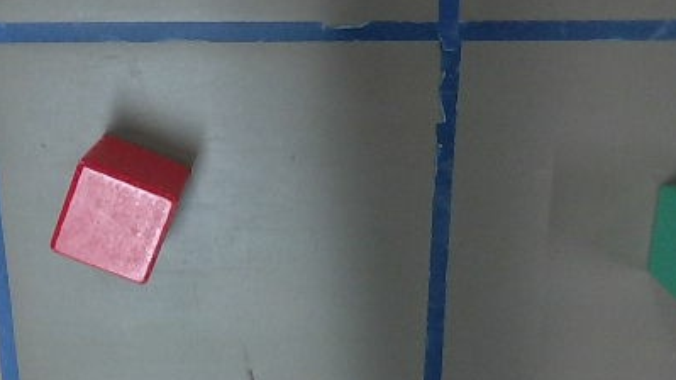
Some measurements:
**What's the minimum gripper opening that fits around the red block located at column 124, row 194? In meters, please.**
about 0.051 m

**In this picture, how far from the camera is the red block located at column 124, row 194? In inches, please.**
about 14.9 in

